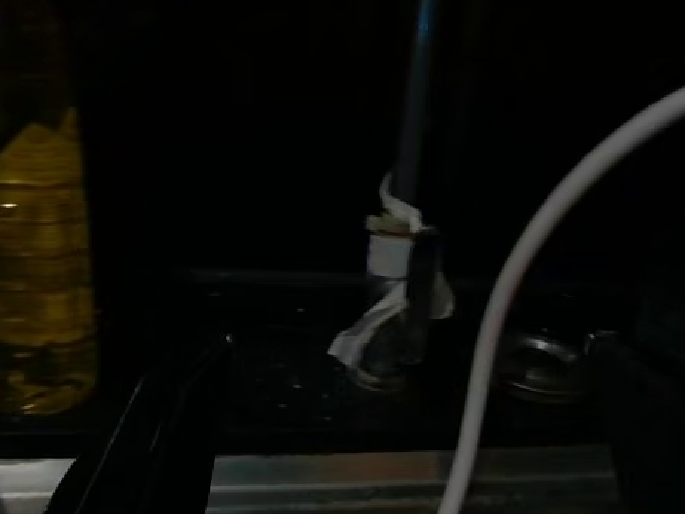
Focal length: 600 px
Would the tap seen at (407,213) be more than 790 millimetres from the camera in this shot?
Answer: no
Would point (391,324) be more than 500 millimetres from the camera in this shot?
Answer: no
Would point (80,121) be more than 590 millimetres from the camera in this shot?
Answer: no
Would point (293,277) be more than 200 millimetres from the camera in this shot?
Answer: yes
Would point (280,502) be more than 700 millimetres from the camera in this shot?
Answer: no
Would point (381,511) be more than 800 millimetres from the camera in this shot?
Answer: no
